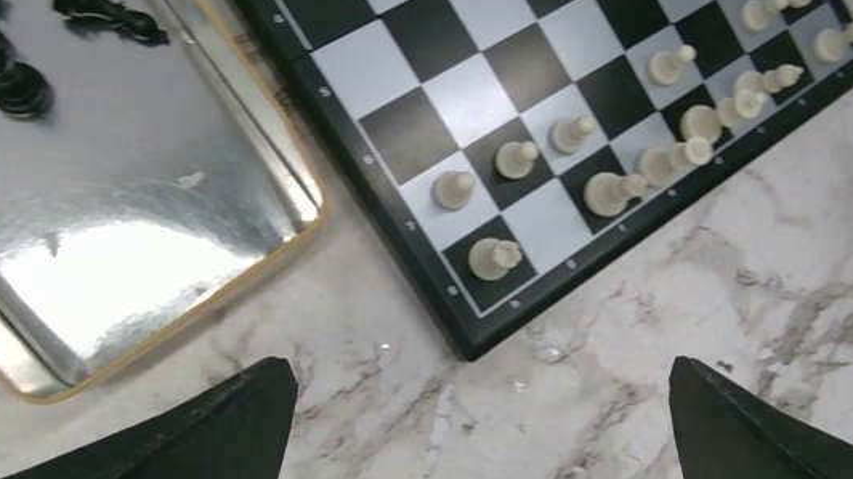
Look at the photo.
(1) How much lateral travel brings the tool tip in line with the black-and-white checked chessboard at 462,13 (inches)? Digits only. Count right as positive.
Solution: -0.5
(2) By how much should the gripper move forward to bring its tips level with the silver tray at 69,225 (inches)? Digits only.
Solution: 4.0
(3) With respect to the gripper, is the silver tray at 69,225 located on the left or on the right?
Solution: left
(4) Can you tell how far the black-and-white checked chessboard at 462,13 is from the camera (inches)? Digits only.
Solution: 11.8
